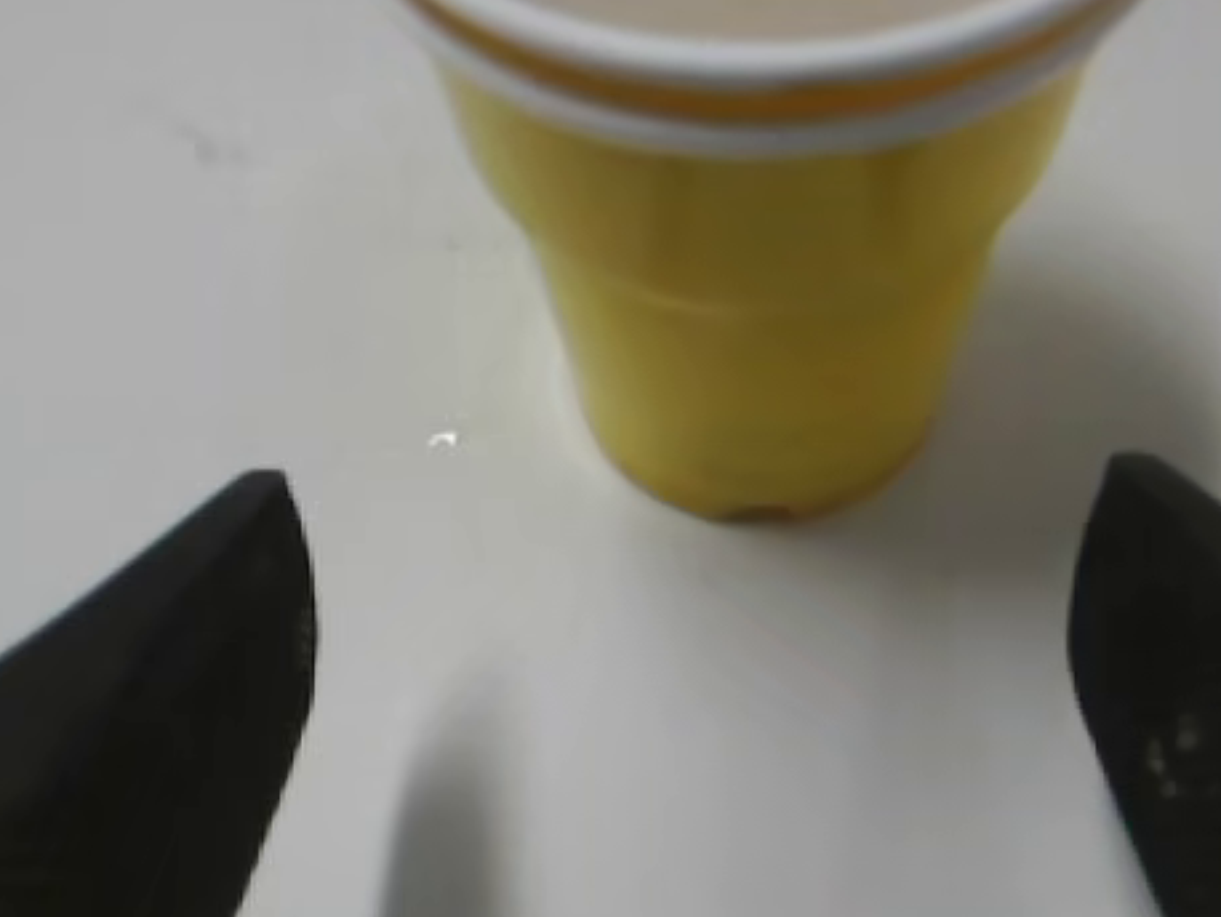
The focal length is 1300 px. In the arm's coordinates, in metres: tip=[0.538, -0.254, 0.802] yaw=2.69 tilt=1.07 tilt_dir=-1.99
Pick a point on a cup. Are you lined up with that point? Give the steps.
Cup: at (761, 246)
Spot straight below the gripper: (713, 686)
Gap right in the picture ≈ 0.007 m
Gap up in the picture ≈ 0.010 m
Picture right, in the arm's axes = (cos(yaw), sin(yaw)) = (cos(2.69), sin(2.69)) = (-0.900, 0.436)
Picture up, in the arm's axes = (-sin(yaw), cos(yaw)) = (-0.436, -0.900)
Move = gap right × picture right + gap up × picture up = 0.007 × (-0.900, 0.436) + 0.010 × (-0.436, -0.900) = (-0.011, -0.006) m
New position = tip + move = (0.538, -0.254) + (-0.011, -0.006) = (0.527, -0.260) m
Distance to move = √((-0.011)² + (-0.006)²) = 0.013 m
Lined up (within 0.02 m)? 0.013 < 0.02, so yes
